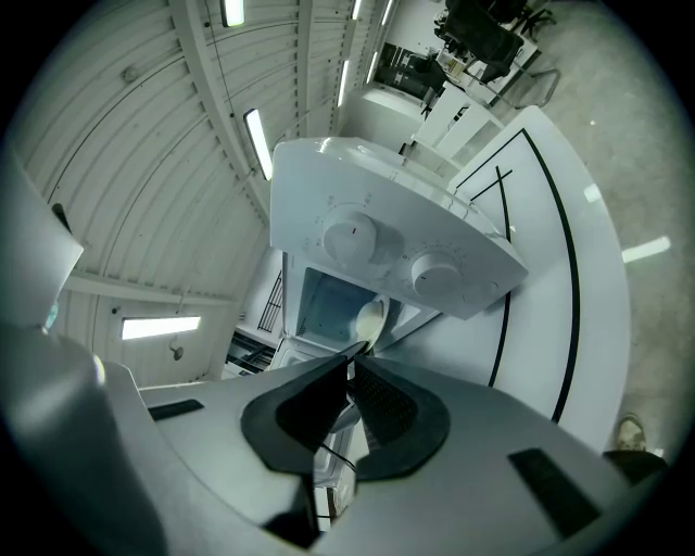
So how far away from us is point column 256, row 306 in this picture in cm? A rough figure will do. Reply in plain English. Measured from the camera, point column 256, row 306 is 491 cm away.
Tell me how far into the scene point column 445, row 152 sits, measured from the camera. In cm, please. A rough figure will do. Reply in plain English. In this image, the depth of point column 445, row 152 is roughly 69 cm.
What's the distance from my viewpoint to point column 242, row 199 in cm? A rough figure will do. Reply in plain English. Point column 242, row 199 is at a depth of 235 cm.
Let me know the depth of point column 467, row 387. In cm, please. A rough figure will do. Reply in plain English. Seen from the camera, point column 467, row 387 lies at a depth of 6 cm.
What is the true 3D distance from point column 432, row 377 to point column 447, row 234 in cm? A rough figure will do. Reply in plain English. A string stretched from point column 432, row 377 to point column 447, row 234 would measure 10 cm.
